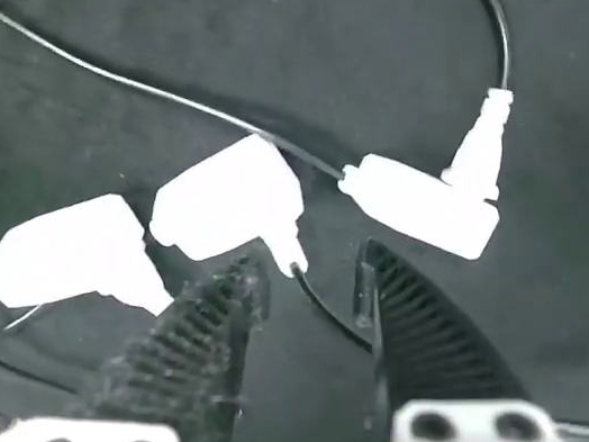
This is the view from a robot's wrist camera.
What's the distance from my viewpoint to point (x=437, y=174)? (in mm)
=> 201 mm
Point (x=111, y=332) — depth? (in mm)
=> 227 mm
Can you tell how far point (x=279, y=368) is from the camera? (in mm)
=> 239 mm
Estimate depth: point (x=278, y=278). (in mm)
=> 220 mm
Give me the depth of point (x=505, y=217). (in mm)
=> 210 mm
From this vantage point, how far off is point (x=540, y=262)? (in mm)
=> 220 mm
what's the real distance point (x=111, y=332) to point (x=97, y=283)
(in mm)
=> 40 mm
